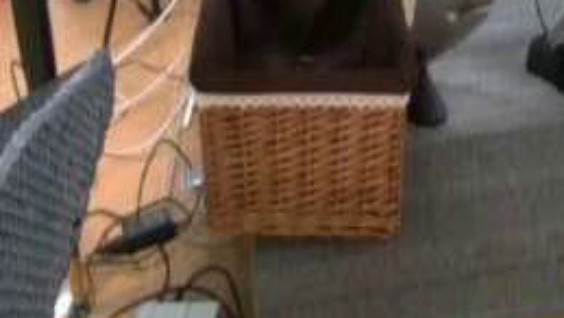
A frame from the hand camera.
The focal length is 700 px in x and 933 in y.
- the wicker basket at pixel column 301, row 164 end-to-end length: 28 cm
